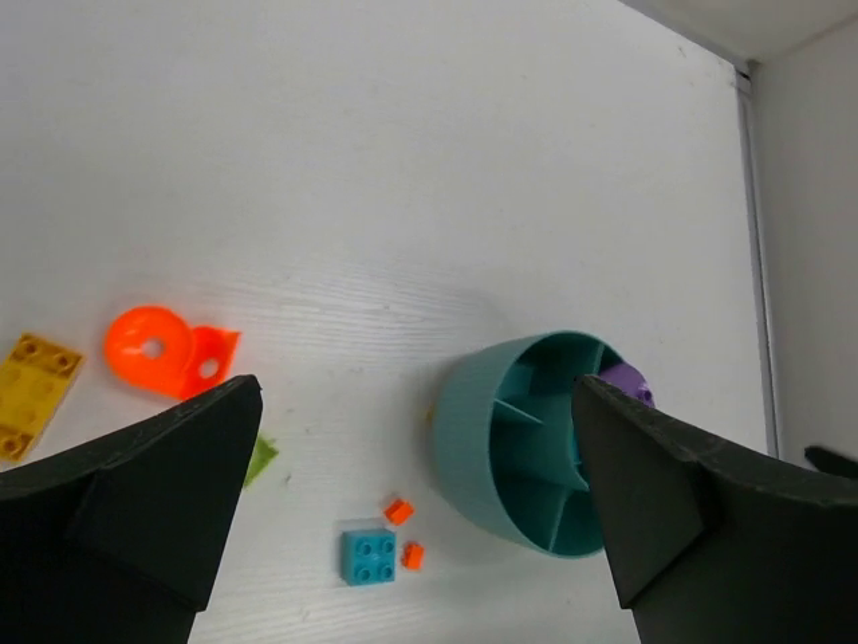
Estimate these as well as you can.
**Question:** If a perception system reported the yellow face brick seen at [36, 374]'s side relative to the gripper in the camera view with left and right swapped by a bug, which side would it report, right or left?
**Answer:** right

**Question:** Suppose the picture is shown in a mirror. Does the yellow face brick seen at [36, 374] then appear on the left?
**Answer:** no

